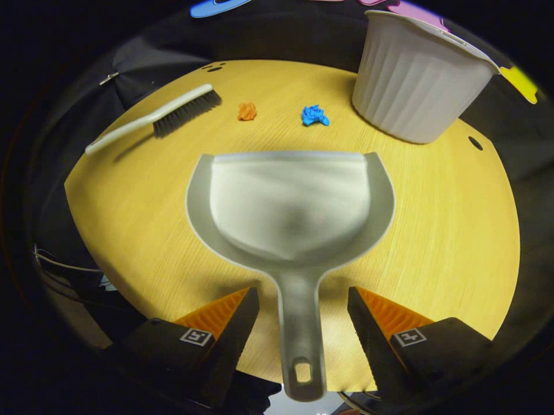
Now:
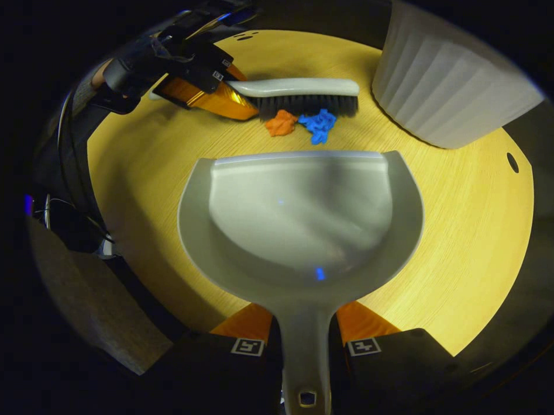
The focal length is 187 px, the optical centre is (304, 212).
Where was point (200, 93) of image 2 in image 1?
moved
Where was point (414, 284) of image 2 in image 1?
[447, 254]
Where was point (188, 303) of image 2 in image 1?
hidden
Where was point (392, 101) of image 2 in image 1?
[377, 111]
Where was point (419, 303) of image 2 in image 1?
[457, 269]
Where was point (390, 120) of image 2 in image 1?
[376, 128]
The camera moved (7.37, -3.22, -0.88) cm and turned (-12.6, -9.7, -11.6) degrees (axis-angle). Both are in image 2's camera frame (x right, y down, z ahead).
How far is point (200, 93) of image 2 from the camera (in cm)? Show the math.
Match in image 1: it moved, so can't triangulate
Depth by eye ≈ 12.7 cm
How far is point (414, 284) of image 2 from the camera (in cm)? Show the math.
Match in image 1: (447, 254)
Lens distortion: too large to triangulate
Depth by eye ≈ 17.0 cm
